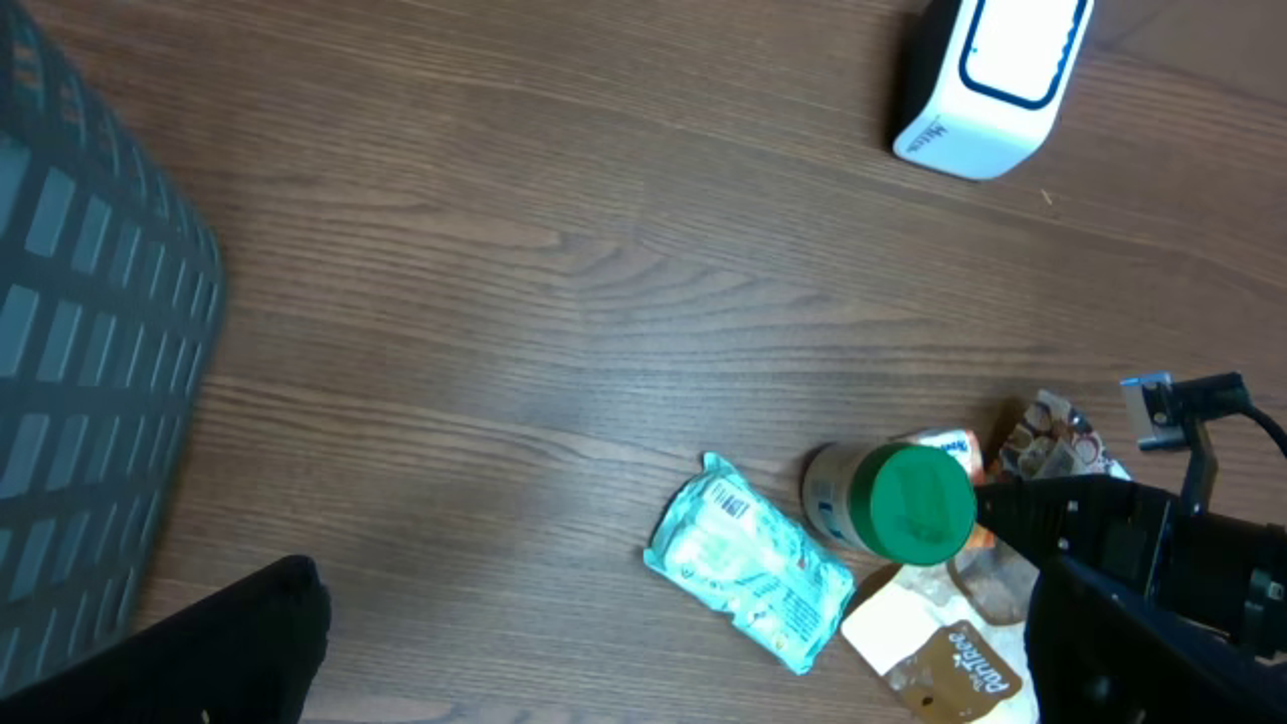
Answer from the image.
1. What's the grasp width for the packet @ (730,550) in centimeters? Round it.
7 cm
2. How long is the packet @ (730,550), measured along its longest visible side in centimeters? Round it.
12 cm
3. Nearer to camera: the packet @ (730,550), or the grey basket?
The grey basket
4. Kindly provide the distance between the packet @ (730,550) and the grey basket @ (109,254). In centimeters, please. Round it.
33 cm
